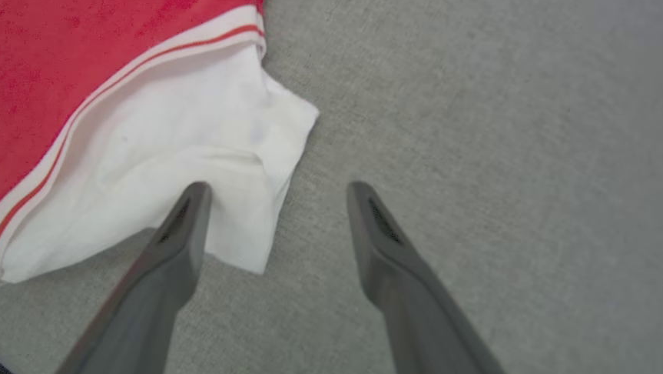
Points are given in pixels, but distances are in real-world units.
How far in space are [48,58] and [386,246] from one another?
0.551 ft

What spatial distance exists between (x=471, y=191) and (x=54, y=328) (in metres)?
0.19

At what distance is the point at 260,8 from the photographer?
16.7 cm

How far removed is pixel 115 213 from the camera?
5.26 inches

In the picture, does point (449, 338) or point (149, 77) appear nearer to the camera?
point (449, 338)

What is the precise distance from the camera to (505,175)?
0.596 feet

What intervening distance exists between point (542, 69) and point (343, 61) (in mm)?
100

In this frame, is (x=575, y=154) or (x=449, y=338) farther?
(x=575, y=154)

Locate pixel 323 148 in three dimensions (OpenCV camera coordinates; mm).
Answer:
(-3, -17, 167)

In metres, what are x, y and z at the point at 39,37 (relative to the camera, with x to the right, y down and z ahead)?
(-0.133, -0.069, 0.148)

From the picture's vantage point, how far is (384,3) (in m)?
0.18

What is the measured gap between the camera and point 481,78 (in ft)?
0.62

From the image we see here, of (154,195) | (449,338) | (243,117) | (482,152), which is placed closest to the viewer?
(449,338)

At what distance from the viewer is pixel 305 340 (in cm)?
15.6

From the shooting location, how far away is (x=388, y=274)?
0.08 meters

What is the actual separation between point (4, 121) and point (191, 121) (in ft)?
0.27

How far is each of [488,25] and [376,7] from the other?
0.190 feet

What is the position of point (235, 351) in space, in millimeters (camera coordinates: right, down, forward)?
(-39, 68, 152)

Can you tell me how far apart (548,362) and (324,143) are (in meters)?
0.13

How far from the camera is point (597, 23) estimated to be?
0.21m

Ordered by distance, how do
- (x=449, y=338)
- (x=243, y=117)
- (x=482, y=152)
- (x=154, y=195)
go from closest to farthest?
(x=449, y=338) < (x=154, y=195) < (x=243, y=117) < (x=482, y=152)

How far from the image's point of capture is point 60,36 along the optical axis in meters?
0.15

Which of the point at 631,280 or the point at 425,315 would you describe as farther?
the point at 631,280
